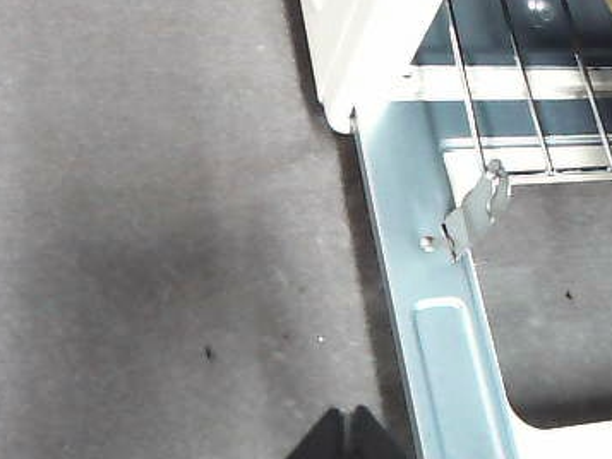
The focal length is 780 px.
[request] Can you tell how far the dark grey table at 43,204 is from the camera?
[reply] 0.287 m
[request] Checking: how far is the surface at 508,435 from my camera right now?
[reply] 0.239 m
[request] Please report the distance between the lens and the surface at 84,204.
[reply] 0.290 m
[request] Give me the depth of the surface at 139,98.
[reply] 0.313 m
